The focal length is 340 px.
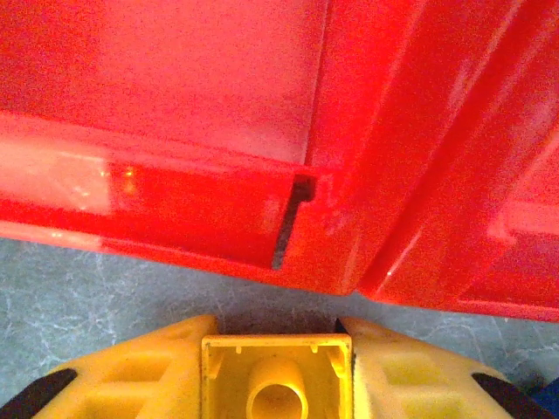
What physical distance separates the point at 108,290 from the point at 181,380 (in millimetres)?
43

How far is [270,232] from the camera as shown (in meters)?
0.056

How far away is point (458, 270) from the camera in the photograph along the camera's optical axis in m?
0.053

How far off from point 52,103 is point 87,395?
0.252ft

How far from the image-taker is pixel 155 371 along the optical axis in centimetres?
7.2

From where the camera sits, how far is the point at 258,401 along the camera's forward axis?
0.257 ft

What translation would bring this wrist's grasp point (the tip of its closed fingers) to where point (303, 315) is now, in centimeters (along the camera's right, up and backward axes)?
(0.7, 0.5, -0.2)

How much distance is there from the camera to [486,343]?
0.316ft

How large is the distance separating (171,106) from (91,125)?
0.023 meters

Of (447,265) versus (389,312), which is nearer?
(447,265)

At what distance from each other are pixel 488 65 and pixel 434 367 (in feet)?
0.195

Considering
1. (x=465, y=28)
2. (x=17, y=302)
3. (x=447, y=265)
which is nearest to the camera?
(x=465, y=28)

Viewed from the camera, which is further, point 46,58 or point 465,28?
point 46,58

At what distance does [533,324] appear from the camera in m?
0.097

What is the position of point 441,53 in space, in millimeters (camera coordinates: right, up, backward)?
(15, 14, -31)

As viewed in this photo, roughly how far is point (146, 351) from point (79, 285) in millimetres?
36

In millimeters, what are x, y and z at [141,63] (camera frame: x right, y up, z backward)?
(-37, 41, -95)

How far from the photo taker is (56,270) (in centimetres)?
9.4

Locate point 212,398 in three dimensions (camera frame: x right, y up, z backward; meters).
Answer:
(-0.014, -0.043, -0.078)

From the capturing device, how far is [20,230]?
0.206ft

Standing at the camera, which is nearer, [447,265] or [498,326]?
[447,265]

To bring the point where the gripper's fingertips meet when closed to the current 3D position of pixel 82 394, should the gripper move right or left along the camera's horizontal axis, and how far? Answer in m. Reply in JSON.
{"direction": "left", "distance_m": 0.034}

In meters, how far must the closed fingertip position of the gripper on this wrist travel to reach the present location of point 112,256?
0.051

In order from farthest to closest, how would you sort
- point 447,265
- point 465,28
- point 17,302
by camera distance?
point 17,302 → point 447,265 → point 465,28

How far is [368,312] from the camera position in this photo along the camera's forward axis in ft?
0.315

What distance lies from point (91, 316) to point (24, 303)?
19 mm
